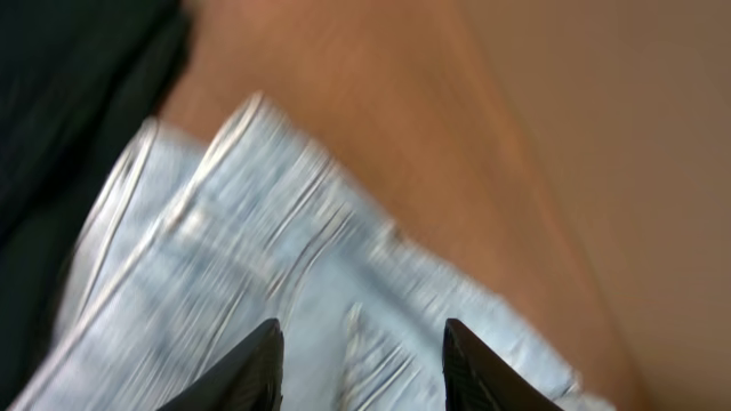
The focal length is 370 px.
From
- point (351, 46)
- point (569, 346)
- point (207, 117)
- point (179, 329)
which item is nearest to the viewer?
point (179, 329)

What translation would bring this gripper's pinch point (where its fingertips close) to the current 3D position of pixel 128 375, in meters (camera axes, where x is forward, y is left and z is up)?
(0.058, 0.099, -0.037)

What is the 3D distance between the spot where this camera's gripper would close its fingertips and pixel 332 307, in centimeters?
14.0

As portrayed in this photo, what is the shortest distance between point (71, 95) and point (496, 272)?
1.183ft

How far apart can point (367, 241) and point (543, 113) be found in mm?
227

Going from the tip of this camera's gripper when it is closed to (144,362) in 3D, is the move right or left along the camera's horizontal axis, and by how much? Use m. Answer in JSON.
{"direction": "left", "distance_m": 0.095}

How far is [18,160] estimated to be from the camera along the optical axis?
0.454 ft

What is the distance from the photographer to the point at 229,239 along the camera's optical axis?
0.190 meters

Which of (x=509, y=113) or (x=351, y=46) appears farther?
(x=509, y=113)

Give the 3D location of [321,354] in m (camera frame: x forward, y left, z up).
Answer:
(0.221, 0.027, -0.089)

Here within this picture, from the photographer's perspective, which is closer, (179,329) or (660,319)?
(179,329)

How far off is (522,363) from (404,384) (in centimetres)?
19.4

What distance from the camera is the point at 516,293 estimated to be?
40.4cm

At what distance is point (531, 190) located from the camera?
0.437 metres

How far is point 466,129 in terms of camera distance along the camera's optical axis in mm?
369

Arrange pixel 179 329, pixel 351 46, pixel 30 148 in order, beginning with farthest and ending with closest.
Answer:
1. pixel 351 46
2. pixel 179 329
3. pixel 30 148

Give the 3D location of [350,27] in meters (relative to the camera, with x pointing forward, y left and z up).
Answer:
(0.271, 0.012, 0.131)

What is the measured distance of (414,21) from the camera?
0.329 meters

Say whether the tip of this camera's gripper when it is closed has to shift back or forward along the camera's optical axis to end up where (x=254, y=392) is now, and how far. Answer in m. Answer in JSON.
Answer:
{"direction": "back", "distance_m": 0.023}

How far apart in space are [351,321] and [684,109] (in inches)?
12.19

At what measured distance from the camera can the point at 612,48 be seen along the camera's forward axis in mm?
286

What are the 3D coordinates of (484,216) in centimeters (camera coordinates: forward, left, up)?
(37.6, -12.0, -1.0)

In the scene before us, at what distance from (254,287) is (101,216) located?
77 millimetres

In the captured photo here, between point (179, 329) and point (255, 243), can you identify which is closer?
point (179, 329)

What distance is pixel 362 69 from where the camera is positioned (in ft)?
0.904

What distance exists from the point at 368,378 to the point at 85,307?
0.549 feet

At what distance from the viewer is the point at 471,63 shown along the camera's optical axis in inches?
13.95
